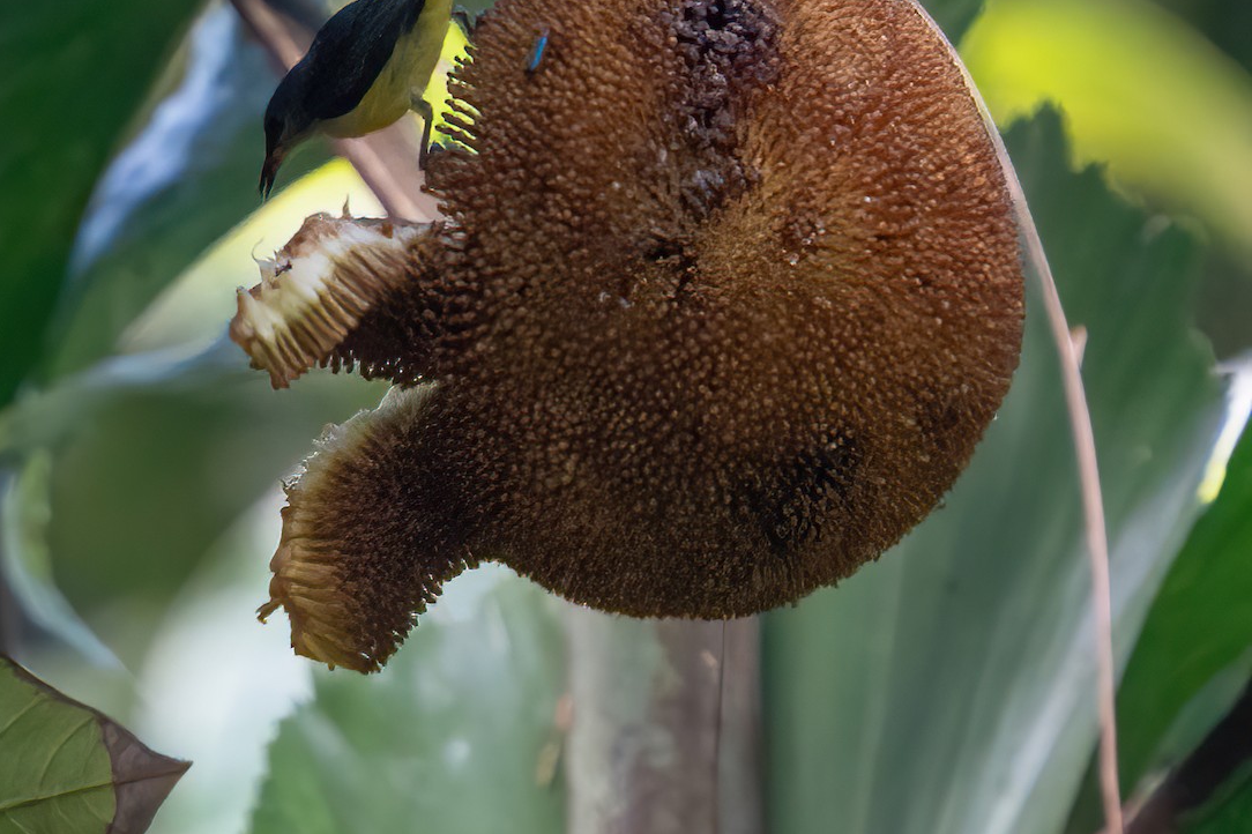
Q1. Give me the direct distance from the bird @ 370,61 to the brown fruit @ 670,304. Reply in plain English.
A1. Around 0.129 m.

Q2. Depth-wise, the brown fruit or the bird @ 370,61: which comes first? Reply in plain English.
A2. The brown fruit is in front.

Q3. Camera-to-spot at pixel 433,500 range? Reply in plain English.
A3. That's 0.496 m.

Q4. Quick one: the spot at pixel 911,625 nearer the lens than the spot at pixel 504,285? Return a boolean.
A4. false

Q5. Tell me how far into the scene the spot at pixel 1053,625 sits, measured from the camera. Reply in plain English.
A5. It's roughly 0.759 m from the lens.

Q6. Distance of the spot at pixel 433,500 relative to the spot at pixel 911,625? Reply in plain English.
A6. It's about 0.344 m.

